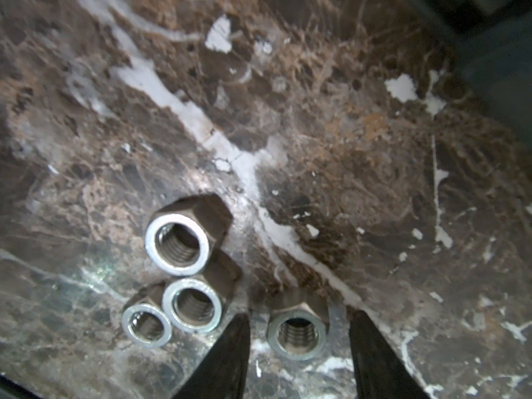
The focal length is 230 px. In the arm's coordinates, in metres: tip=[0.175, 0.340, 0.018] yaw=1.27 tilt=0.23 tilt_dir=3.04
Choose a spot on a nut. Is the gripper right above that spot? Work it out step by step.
Nut: pixel (292, 346)
Where the gripper would land: (298, 316)
Gap right in the picture ≈ -0.003 m
Gap up in the picture ≈ -0.008 m
Picture right, in the arm's axes = (cos(yaw), sin(yaw)) = (cos(1.27), sin(1.27)) = (0.296, 0.955)
Picture up, in the arm's axes = (-sin(yaw), cos(yaw)) = (-0.955, 0.296)
Move = gap right × picture right + gap up × picture up = -0.003 × (0.296, 0.955) + (-0.008) × (-0.955, 0.296) = (0.007, -0.005) m
New position = tip + move = (0.175, 0.340) + (0.007, -0.005) = (0.182, 0.335) m
Distance to move = √(0.007² + (-0.005)²) = 0.009 m
Lined up (within 0.02 m)? 0.009 < 0.02, so yes
